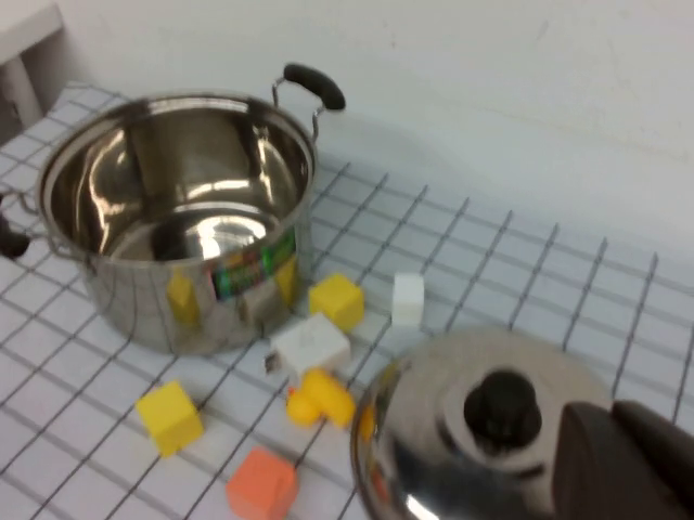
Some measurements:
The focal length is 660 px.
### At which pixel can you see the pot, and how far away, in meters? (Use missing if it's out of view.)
<179, 218>, 0.662 m

